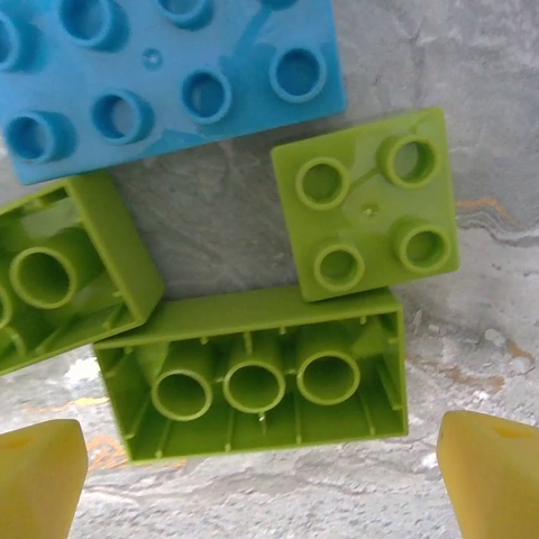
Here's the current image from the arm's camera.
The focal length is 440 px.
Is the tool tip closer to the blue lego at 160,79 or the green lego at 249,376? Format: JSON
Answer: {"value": "green lego"}
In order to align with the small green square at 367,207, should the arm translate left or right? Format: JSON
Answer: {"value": "right"}
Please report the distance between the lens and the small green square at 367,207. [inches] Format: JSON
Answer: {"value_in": 3.2}
